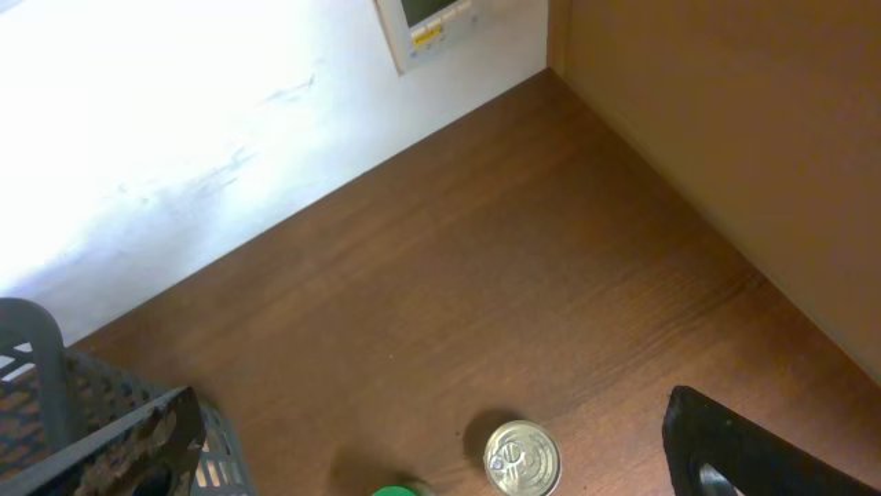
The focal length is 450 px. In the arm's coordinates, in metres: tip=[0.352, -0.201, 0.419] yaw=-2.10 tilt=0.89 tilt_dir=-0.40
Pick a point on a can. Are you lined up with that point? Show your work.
Can: at (523, 456)
Where the gripper would land if it went straight down: (500, 451)
Error right in the picture: about 0.022 m
Error up in the picture: about -0.004 m
Picture right, in the arm's axes = (cos(yaw), sin(yaw)) = (cos(-2.10), sin(-2.10)) = (-0.505, -0.863)
Picture up, in the arm's axes = (-sin(yaw), cos(yaw)) = (0.863, -0.505)
Move = error right * picture right + error up * picture up = 0.022 * (-0.505, -0.863) + (-0.004) * (0.863, -0.505) = (-0.015, -0.017) m
Goal = tip + move = (0.352, -0.201) + (-0.015, -0.017) = (0.337, -0.218) m
Distance to move = sqrt((-0.015)^2 + (-0.017)^2) = 0.023 m
Lined up (within 0.02 m)? 0.023 >= 0.02, so no
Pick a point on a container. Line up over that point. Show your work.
Container: at (83, 412)
Where the gripper would land if it went straight down: (500, 451)
Error right in the picture: about -0.271 m
Error up in the picture: about 0.018 m
Picture right, in the arm's axes = (cos(yaw), sin(yaw)) = (cos(-2.10), sin(-2.10)) = (-0.505, -0.863)
Picture up, in the arm's axes = (-sin(yaw), cos(yaw)) = (0.863, -0.505)
Move = error right * picture right + error up * picture up = -0.271 * (-0.505, -0.863) + 0.018 * (0.863, -0.505) = (0.152, 0.225) m
Goal = tip + move = (0.352, -0.201) + (0.152, 0.225) = (0.504, 0.024) m
Distance to move = sqrt(0.152^2 + 0.225^2) = 0.272 m
Lined up to begin with (within 0.02 m)? 0.272 >= 0.02, so no
